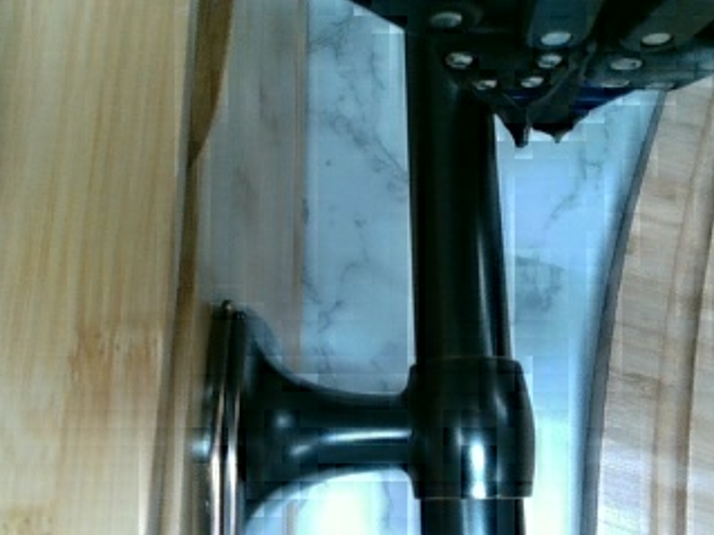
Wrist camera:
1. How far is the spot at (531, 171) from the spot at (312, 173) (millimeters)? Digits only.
76
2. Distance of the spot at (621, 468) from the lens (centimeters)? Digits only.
19.8
